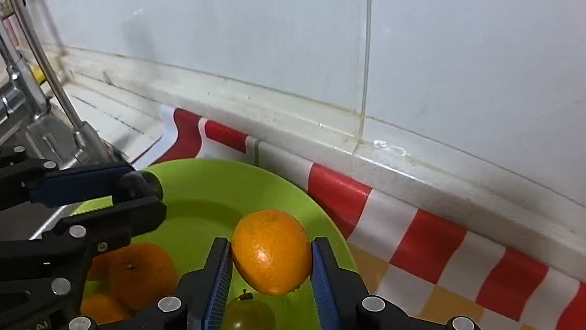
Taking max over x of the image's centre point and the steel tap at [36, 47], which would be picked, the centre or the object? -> the centre
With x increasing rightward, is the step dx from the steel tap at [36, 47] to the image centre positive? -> yes
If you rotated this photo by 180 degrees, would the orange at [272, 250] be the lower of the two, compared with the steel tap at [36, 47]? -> no
